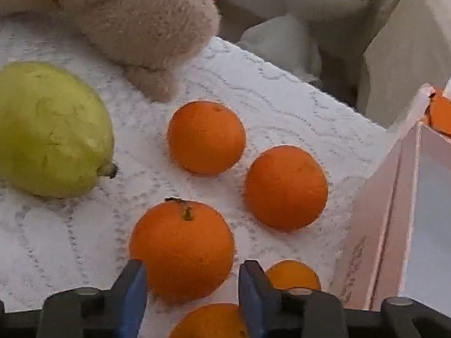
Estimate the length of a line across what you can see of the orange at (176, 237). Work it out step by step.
Actual span ~ 4.2 cm
Endpoints: (157, 205), (211, 293)
Span in the image = sqrt((211 - 157)**2 + (293 - 205)**2) = 103 px
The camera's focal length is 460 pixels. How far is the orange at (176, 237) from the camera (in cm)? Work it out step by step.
Distance = focal length * actual span / span in the image = 460 * 4.2 / 103 = 18.8 cm
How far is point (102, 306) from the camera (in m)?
0.096
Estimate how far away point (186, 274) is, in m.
0.176
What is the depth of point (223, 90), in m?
0.317
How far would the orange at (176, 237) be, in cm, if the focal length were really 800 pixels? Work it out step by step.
Distance = focal length * actual span / span in the image = 800 * 4.2 / 103 = 32.6 cm
